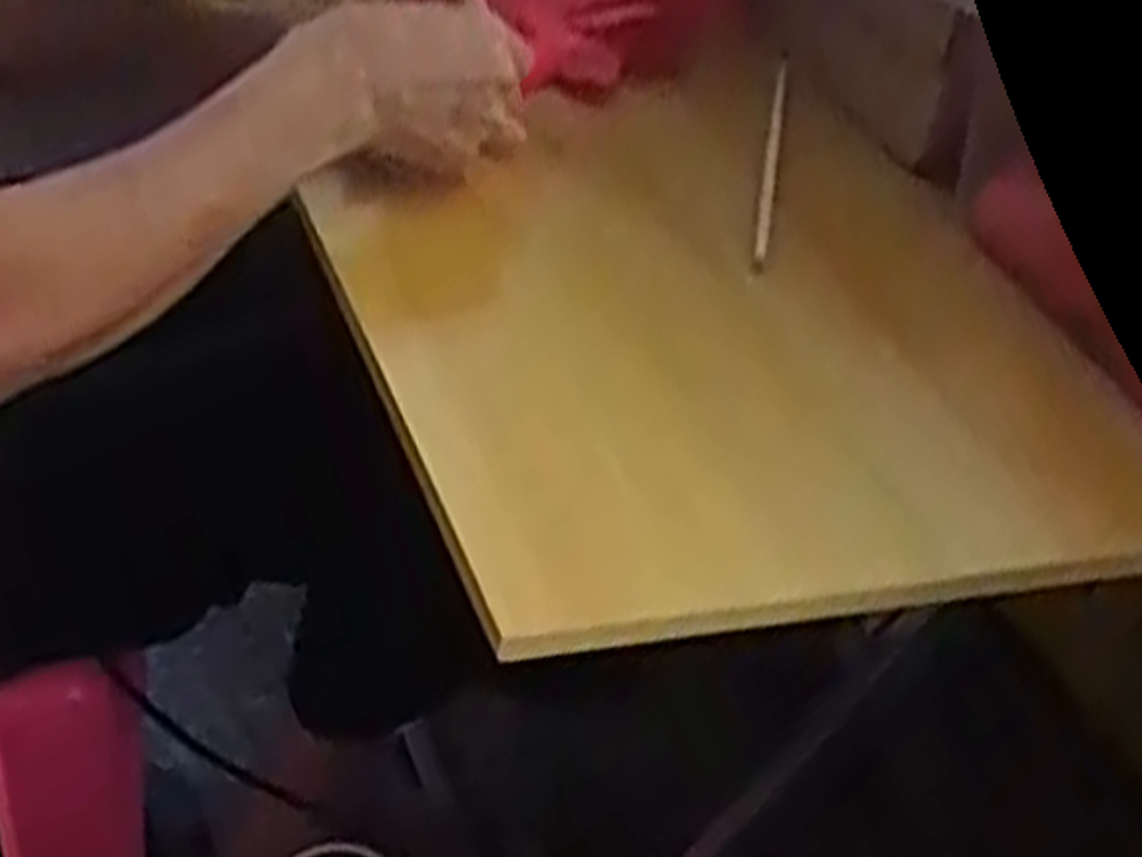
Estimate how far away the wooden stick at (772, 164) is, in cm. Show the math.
Edges: (784, 56), (758, 271)
Actual span ≈ 11.2 cm
Span in the image = √((784 − 758)² + (271 − 56)²) = 217 px
Focal length ≈ 1600 px
Depth = focal length × actual span ÷ span in the image = 1600 × 11.2 ÷ 217 = 82.6 cm
